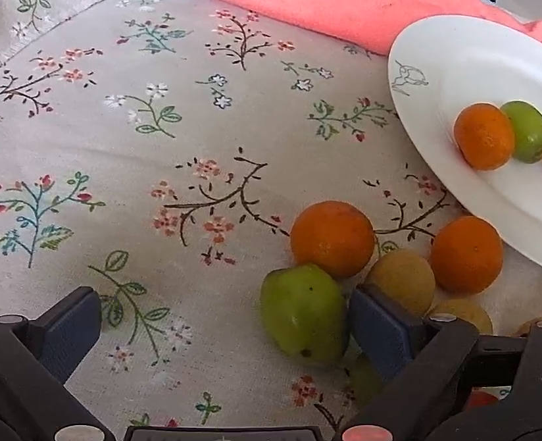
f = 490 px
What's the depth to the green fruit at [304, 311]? approximately 6.0 inches
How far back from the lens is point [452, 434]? approximately 2.4 inches
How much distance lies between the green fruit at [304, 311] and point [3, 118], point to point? approximately 6.5 inches
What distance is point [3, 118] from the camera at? approximately 8.1 inches
